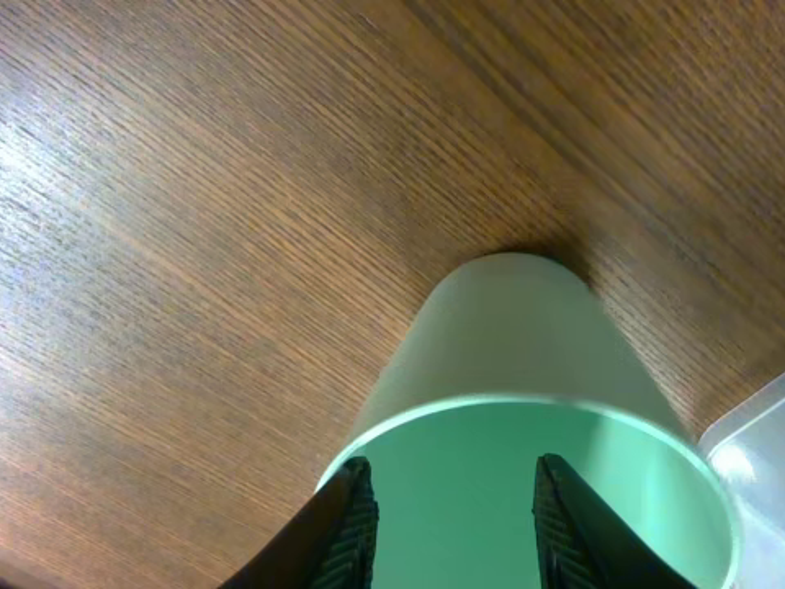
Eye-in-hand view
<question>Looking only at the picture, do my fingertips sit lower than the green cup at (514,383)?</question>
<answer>yes</answer>
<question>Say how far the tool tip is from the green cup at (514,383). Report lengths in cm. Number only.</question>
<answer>2.5</answer>
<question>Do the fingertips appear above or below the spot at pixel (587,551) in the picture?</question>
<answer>above</answer>
